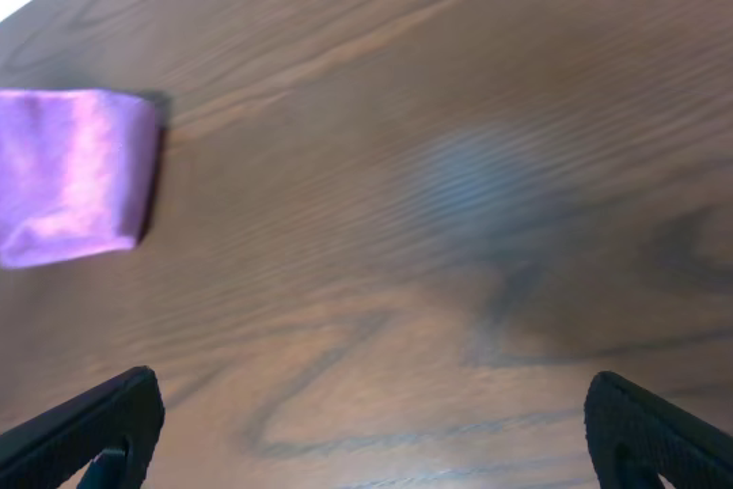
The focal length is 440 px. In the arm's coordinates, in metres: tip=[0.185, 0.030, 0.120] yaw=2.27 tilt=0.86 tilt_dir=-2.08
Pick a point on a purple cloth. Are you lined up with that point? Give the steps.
Purple cloth: at (56, 155)
Going straight down, the gripper lands at: (474, 406)
Offset right in the image ≈ -0.304 m
Offset up in the image ≈ 0.182 m
Image right, in the arm's axes = (cos(yaw), sin(yaw)) = (cos(2.27), sin(2.27)) = (-0.644, 0.765)
Image up, in the arm's axes = (-sin(yaw), cos(yaw)) = (-0.765, -0.644)
Move = offset right * image right + offset up * image up = -0.304 * (-0.644, 0.765) + 0.182 * (-0.765, -0.644) = (0.057, -0.350) m
New position = tip + move = (0.185, 0.030) + (0.057, -0.350) = (0.242, -0.320) m
Length of the move = sqrt(0.057^2 + (-0.350)^2) = 0.355 m
Lined up (within 0.02 m)? 0.355 >= 0.02, so no
